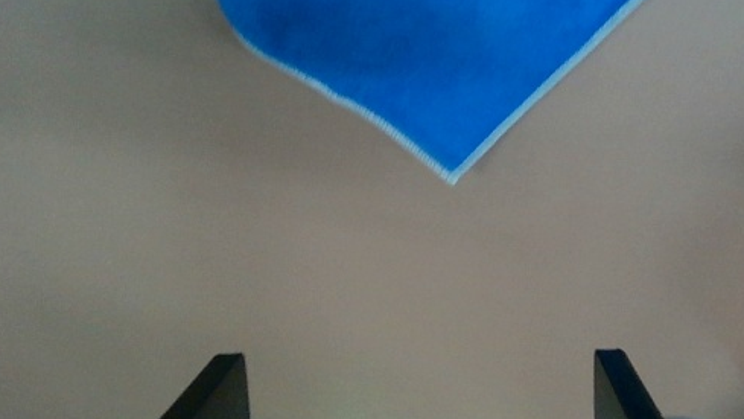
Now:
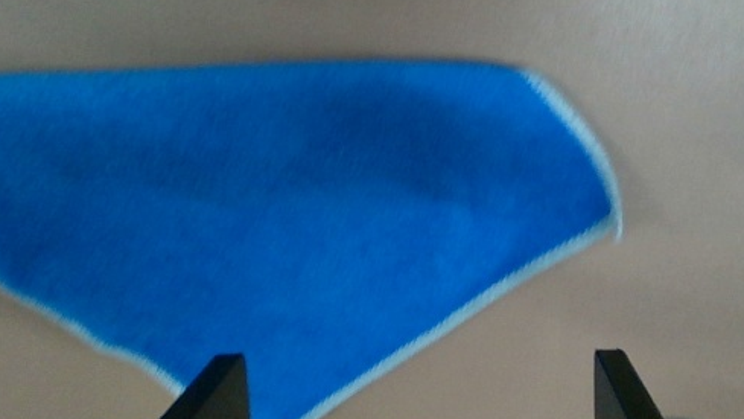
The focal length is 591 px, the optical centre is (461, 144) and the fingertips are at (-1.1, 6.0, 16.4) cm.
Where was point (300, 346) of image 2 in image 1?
[477, 82]
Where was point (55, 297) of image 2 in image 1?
[301, 60]
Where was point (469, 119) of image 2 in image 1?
out of view
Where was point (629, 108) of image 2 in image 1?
out of view
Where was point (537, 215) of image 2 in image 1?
out of view
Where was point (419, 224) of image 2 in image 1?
out of view
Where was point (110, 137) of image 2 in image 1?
out of view
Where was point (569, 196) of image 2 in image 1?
out of view
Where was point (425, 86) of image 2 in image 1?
out of view
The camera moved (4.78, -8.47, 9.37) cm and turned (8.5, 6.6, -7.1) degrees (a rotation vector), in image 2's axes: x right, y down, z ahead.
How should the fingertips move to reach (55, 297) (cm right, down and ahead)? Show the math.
Match in image 1: (301, 60)
Lens distortion: small
Without the rotation = (301, 60) rotated by (-8.5, -6.6, 7.1) degrees = (235, 123)
Parallax in x = 235 - 55 = 180 px
Pixels from centre = 235 - 461 = -226 px
Depth = (focal length · move right - pixels from centre · move ahead) / parallax = (591 · 4.78 - (-226) · 9.37) / 180 = (2824.98 - (-2117.62)) / 180 = 4942.6 / 180 = 27.5 cm
Right of the camera ≈ -19.2 cm
Down from the camera ≈ 7.2 cm
Offset = (right, down, depth) - fingertips = (-19.2, 7.2, 27.5) - (-1.1, 6.0, 16.4) = (-18.1, 1.2, 11.1) cm
Between the fingers? no
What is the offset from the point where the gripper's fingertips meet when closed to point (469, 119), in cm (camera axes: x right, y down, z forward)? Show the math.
Match in image 1: out of view, so can't triangulate
Depth ≈ 24.0 cm
Right of the camera = (x - centre x) · depth / focal length = (469 - 461) · 24.0 / 591 = 0.3 cm
Down from the camera = (y - centre y) · depth / focal length = (119 - 144) · 24.0 / 591 = -1.0 cm
Offset = (right, down, depth) - fingertips = (0.3, -1.0, 24.0) - (-1.1, 6.0, 16.4) = (1.4, -7.0, 7.6) cm
Between the fingers? no
